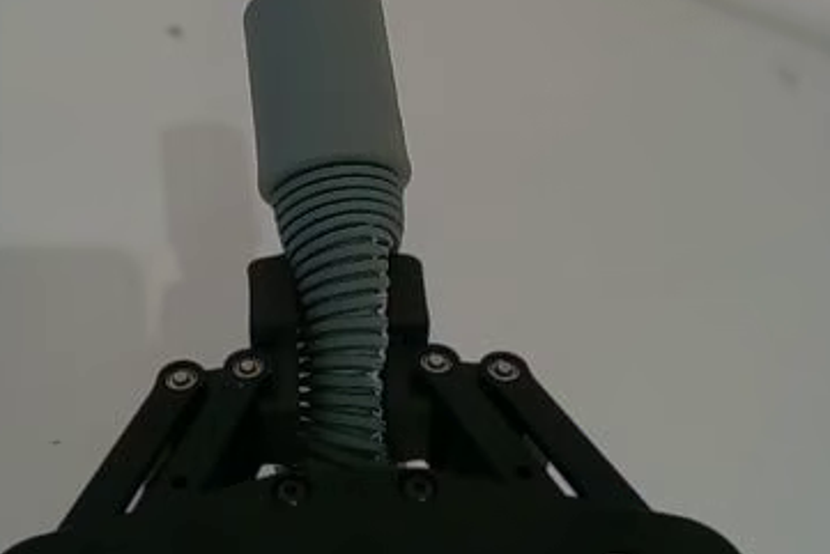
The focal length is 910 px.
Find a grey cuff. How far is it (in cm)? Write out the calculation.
Location: (325, 77)
Opposite edges: (252, 92), (393, 72)
Apparent span = √((393 − 252)² + (92 − 72)²) = 142 px
Physical span ≈ 2.8 cm
Depth = focal length × physical span / apparent span = 910 × 2.8 / 142 = 17.9 cm
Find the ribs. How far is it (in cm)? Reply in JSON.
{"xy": [336, 240], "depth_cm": 16.3}
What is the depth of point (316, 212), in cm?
16.5
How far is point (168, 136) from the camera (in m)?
0.272
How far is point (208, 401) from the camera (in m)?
0.146
